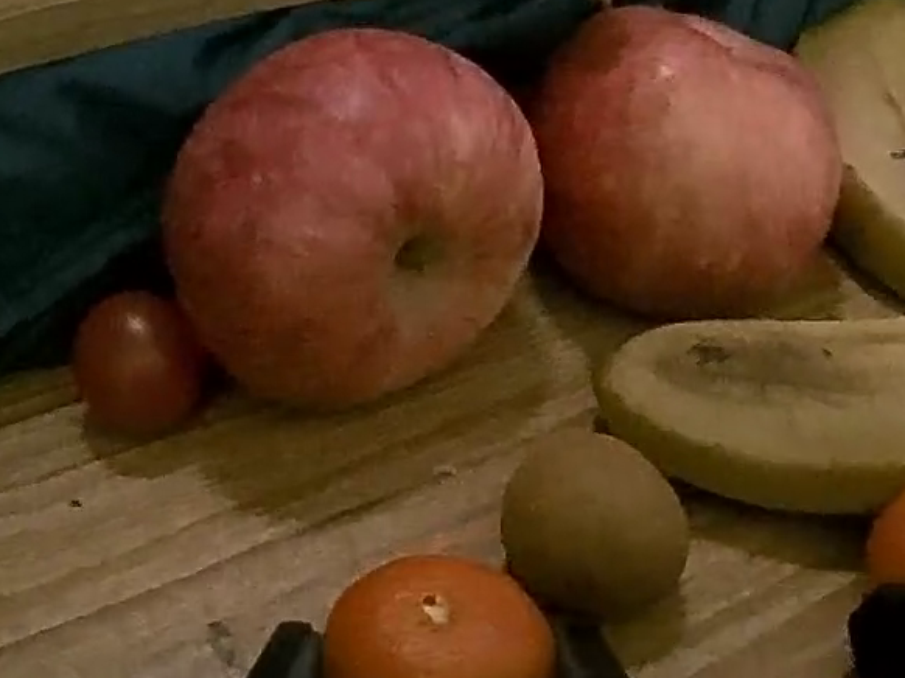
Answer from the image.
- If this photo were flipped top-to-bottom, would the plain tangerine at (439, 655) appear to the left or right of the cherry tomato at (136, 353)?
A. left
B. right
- B
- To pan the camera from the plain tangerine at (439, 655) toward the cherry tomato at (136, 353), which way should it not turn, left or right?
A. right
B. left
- A
